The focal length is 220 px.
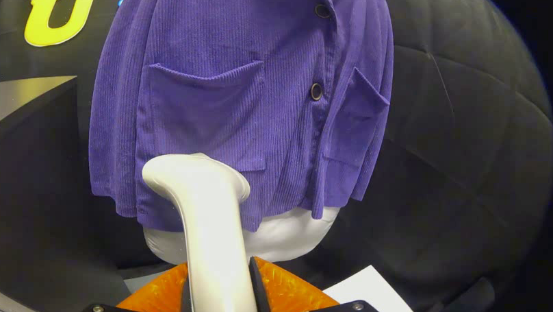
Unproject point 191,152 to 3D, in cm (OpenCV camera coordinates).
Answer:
(-9.4, -0.5, 23.8)

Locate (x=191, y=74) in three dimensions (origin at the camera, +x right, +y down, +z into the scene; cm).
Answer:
(-8.2, -9.7, 20.2)

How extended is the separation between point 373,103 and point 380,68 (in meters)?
0.076

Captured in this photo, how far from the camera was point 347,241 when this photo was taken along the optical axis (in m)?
0.852

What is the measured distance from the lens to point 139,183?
227 millimetres

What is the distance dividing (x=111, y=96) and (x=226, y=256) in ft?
0.770

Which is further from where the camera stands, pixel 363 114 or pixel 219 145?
pixel 363 114

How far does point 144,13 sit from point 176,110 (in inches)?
5.31

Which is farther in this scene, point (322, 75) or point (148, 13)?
point (322, 75)

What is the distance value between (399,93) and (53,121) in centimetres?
87.9

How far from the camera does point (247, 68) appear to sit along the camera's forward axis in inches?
8.68

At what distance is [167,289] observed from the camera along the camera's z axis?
0.084 m

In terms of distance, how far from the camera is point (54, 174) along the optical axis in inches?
6.29

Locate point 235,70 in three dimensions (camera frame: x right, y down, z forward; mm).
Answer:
(-38, -100, 212)

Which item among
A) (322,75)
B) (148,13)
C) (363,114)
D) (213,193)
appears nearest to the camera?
(213,193)

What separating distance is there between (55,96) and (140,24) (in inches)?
5.06

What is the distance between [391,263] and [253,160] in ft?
2.528

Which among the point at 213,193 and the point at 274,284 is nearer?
the point at 274,284

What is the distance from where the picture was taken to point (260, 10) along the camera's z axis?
0.201 meters

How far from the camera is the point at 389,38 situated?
290 mm

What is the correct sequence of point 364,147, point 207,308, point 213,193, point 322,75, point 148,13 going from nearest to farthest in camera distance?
point 207,308
point 213,193
point 148,13
point 322,75
point 364,147

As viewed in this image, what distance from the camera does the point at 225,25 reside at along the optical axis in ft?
0.637

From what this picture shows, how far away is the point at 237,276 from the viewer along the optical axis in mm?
97
